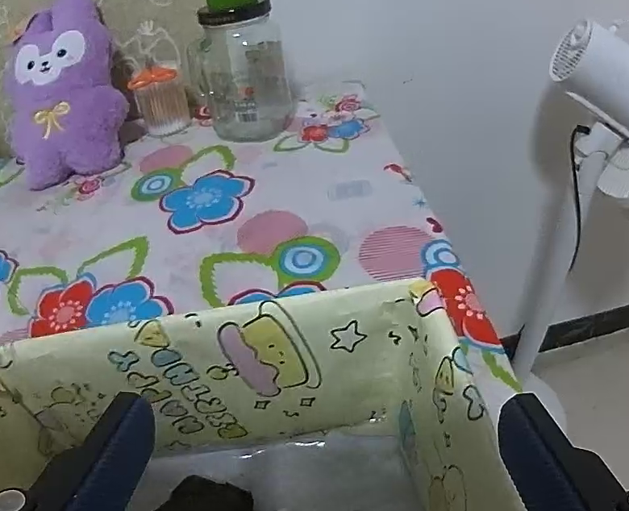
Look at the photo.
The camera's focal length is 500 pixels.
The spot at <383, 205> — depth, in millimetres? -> About 388 millimetres.
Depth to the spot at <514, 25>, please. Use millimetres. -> About 591 millimetres.
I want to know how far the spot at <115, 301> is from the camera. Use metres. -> About 0.335 metres.
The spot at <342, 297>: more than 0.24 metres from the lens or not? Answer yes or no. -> No.
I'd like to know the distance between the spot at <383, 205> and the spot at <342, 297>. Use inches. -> About 8.8 inches.
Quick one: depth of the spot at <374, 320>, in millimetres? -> About 182 millimetres.
